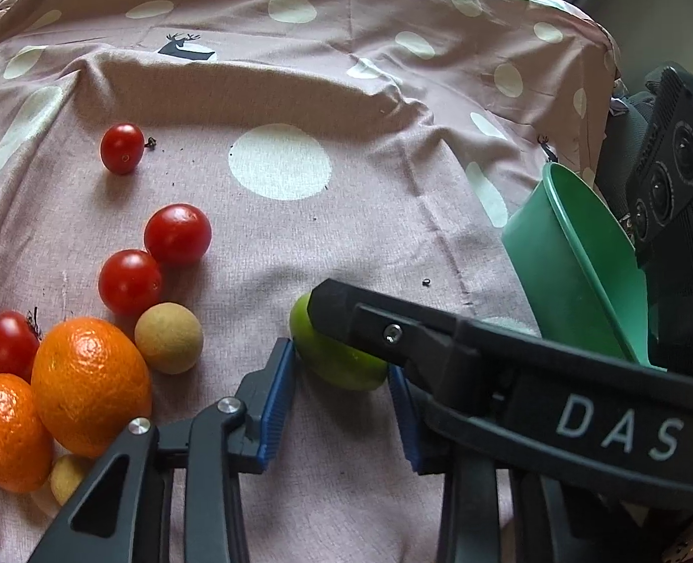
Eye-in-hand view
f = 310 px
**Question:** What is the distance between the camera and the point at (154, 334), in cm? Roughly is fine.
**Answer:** 9 cm

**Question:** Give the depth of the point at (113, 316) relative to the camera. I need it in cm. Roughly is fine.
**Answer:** 10 cm

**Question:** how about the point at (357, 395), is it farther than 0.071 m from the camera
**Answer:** Yep

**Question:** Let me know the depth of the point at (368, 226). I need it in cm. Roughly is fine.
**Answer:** 18 cm

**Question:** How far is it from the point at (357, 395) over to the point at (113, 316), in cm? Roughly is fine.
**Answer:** 11 cm

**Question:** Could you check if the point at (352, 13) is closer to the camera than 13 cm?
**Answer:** Nope

